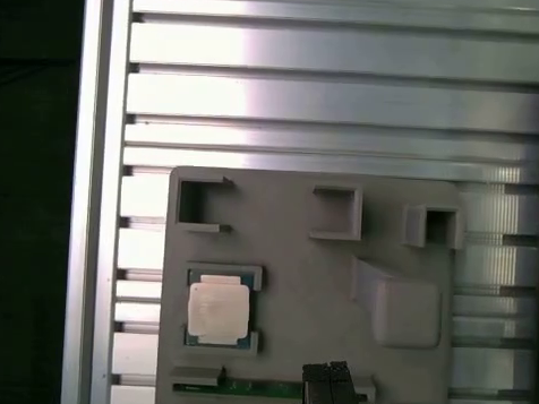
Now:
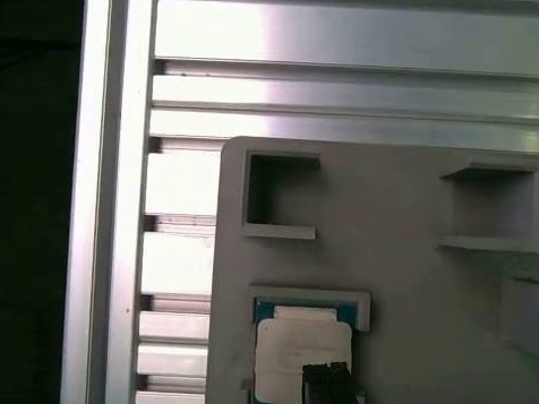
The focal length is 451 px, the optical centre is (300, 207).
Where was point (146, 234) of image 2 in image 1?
[121, 229]
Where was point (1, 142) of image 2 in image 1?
[3, 149]
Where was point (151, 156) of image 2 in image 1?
[124, 178]
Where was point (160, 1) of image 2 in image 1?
[130, 75]
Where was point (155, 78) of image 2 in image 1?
[127, 126]
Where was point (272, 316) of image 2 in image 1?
[199, 281]
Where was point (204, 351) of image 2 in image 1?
[158, 306]
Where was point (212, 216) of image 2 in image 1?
[164, 218]
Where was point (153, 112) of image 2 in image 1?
[126, 149]
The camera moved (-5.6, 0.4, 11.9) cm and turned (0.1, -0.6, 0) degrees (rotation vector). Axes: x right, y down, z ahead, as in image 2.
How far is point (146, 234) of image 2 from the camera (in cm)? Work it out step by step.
In image 1: (121, 229)
Lens distortion: small
With the camera's turn undone = (121, 229) rotated by (-0.1, 0.6, 0) degrees = (126, 230)
Parallax in x = 126 - 146 = -20 px
Pixels from centre = 126 - 300 = -174 px
Depth = (focal length * move right - pixels from centre * move ahead) / parallax = (451 * (-5.6) - (-174) * 11.9) / (-20) = (-2525.6 - (-2070.6)) / (-20) = -455 / (-20) = 22.8 cm
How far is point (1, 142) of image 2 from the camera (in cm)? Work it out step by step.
In image 1: (3, 149)
Lens distortion: small
With the camera's turn undone = (3, 149) rotated by (-0.1, 0.6, 0) degrees = (10, 150)
Parallax in x = 10 - 1 = 9 px, too small to triangulate
Depth by eye: about 107.1 cm
